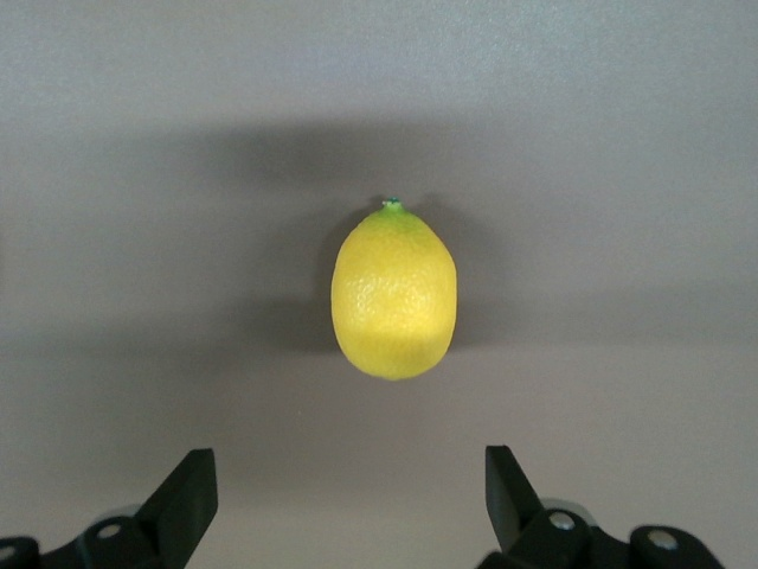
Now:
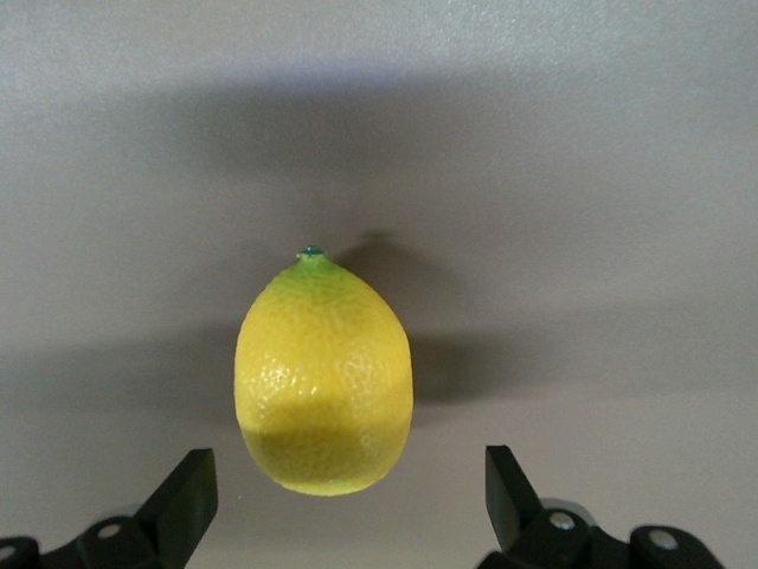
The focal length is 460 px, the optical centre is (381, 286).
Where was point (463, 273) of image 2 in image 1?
[494, 227]
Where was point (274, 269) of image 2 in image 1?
[355, 219]
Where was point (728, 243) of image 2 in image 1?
[681, 214]
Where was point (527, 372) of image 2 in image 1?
[535, 308]
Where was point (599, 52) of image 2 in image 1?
[596, 76]
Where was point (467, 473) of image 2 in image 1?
[484, 393]
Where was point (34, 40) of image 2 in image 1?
[209, 44]
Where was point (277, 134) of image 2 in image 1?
[371, 119]
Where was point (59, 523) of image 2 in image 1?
[144, 431]
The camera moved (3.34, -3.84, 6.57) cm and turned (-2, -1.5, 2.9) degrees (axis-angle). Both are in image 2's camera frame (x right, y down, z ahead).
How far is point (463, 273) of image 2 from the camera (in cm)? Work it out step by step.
Match in image 1: (494, 227)
Lens distortion: small
With the camera's turn undone = (494, 227) rotated by (2, 1.5, -2.9) degrees = (504, 204)
Disparity in y = 204 − 273 = -69 px
Pixels from centre = 204 − 286 = -82 px
Depth = (focal length × move down − pixels from centre × move ahead) / disparity = (460 × (-3.84) − (-82) × 6.57) / (-69) = (-1766.4 − (-538.74)) / (-69) = -1227.66 / (-69) = 17.8 cm
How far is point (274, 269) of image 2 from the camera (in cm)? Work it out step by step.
Match in image 1: (355, 219)
Lens distortion: small
With the camera's turn undone = (355, 219) rotated by (2, 1.5, -2.9) degrees = (363, 204)
Disparity in x = 363 − 274 = 89 px
Pixels from centre = 363 − 381 = -18 px
Depth = (focal length × move right − pixels from centre × move ahead) / disparity = (460 × 3.34 − (-18) × 6.57) / 89 = (1536.4 − (-118.26)) / 89 = 1654.66 / 89 = 18.6 cm
